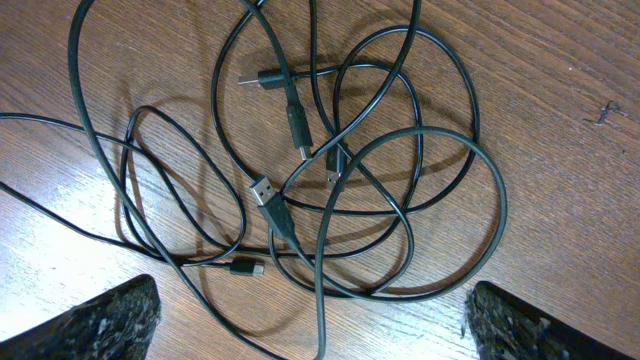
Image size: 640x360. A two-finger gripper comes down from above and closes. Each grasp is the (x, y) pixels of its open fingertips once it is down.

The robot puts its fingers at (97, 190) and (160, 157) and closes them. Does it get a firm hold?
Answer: Yes

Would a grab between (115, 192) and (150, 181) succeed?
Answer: Yes

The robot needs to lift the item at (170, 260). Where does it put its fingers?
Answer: [[113, 195], [155, 182]]

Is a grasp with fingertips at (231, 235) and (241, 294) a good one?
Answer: Yes

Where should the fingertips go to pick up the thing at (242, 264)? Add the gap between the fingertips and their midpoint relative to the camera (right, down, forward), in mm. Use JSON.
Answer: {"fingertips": [[245, 298], [249, 231]], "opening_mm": 53, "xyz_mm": [-51, 59, 227]}

